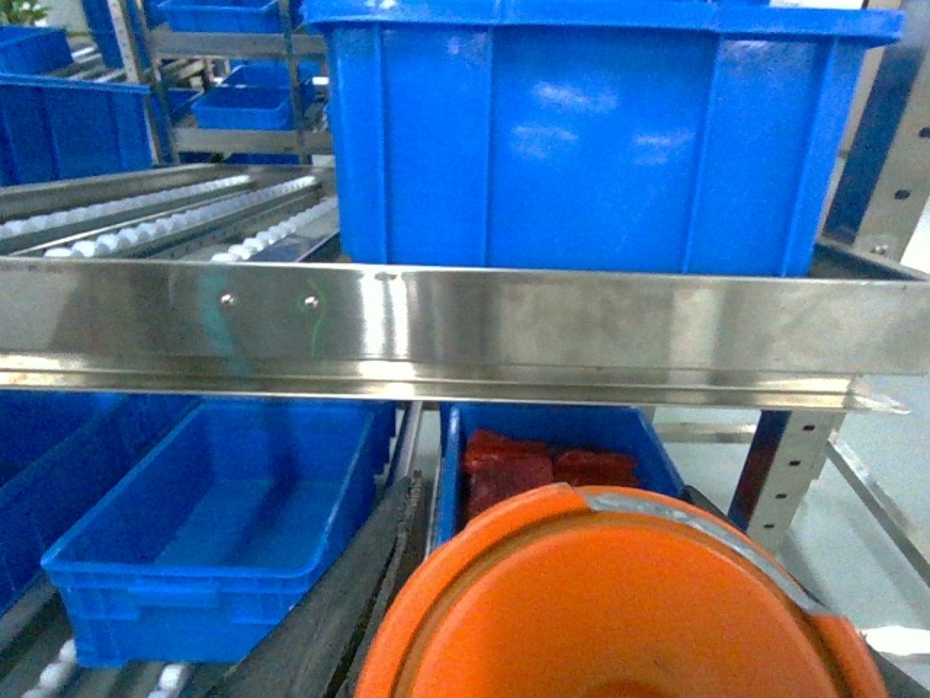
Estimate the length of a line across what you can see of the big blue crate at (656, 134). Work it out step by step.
True size ≈ 32.0 cm
Edge pixels: (331, 126), (838, 140)
Size in pixels = sqrt((838 - 331)^2 + (140 - 126)^2) = 507 px
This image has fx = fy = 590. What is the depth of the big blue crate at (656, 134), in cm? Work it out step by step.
Depth = focal length * true size / size in pixels = 590 * 32.0 / 507 = 37.2 cm
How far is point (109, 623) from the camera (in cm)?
71.0
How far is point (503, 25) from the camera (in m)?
0.330
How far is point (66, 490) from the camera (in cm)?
91.0
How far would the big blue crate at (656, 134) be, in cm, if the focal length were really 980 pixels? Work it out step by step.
Depth = focal length * true size / size in pixels = 980 * 32.0 / 507 = 61.9 cm
